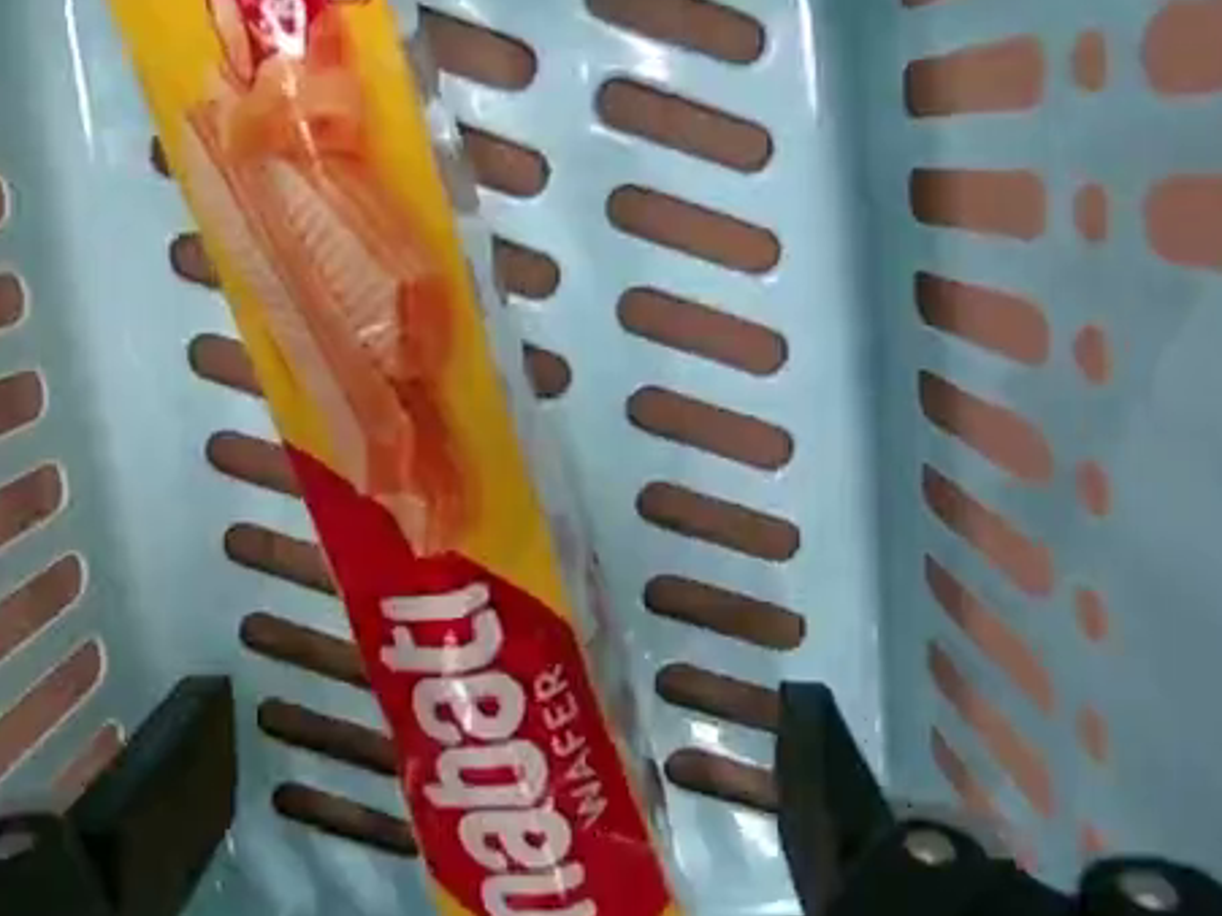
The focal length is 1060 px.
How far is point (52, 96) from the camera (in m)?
0.213
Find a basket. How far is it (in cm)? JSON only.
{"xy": [936, 69], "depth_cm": 18.2}
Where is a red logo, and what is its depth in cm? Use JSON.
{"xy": [527, 819], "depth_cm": 14.1}
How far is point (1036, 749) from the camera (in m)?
0.174
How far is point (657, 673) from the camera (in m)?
0.244
